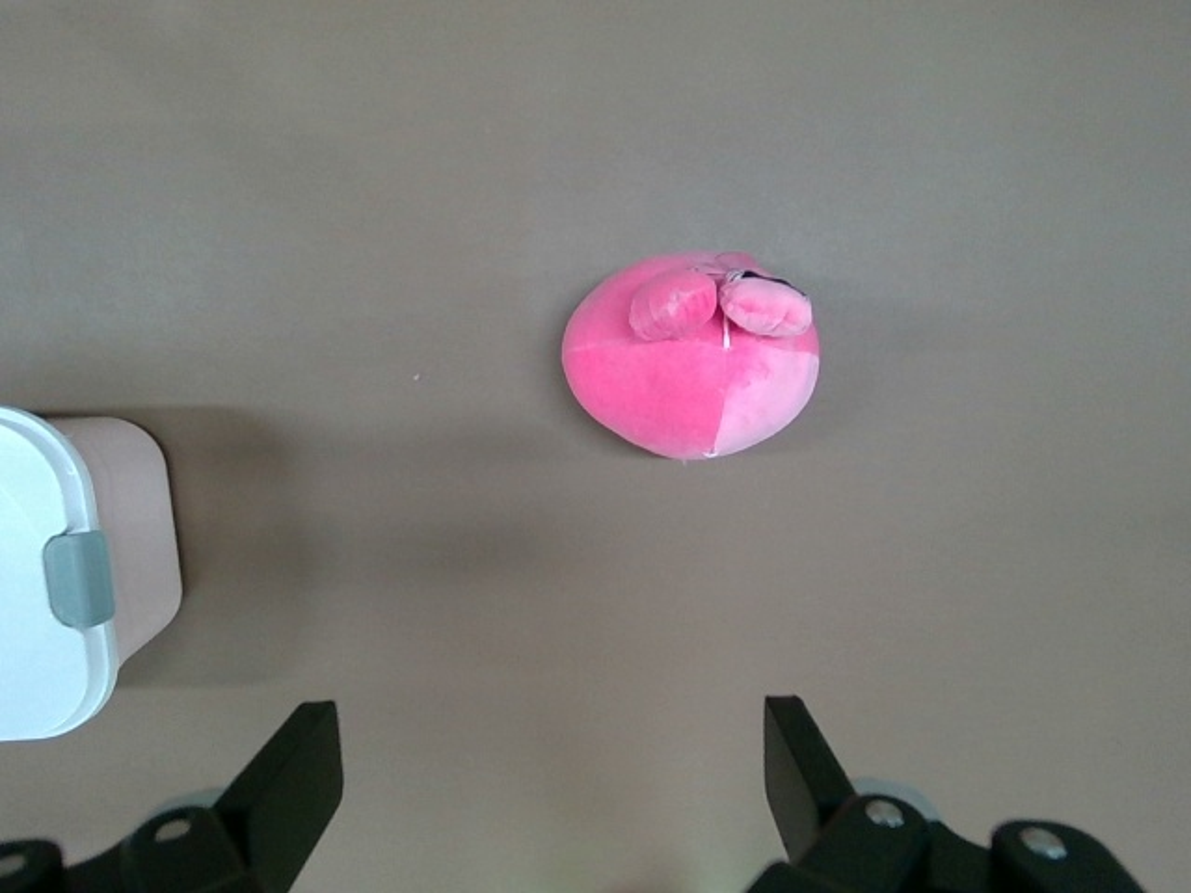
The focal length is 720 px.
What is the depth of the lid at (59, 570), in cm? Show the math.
True size: about 21.3 cm
Edge pixels: (59, 434), (59, 733)
Apparent size = 733 - 434 = 299 px
Depth = focal length * true size / apparent size = 720 * 21.3 / 299 = 51.3 cm
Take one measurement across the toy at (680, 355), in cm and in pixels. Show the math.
True size: about 17.8 cm
Edge pixels: (562, 355), (817, 355)
Apparent size = 817 - 562 = 255 px
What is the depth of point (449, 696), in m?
0.657
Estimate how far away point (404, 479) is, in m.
0.623
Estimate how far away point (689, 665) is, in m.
0.648
